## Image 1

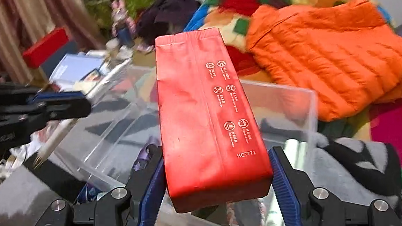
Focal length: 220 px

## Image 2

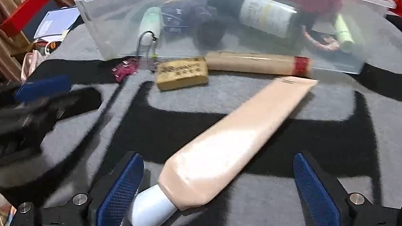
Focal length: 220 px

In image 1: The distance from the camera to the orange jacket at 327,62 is forty-two centimetres.
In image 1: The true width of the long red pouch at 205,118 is five centimetres.
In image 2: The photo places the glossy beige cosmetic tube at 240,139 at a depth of twelve centimetres.
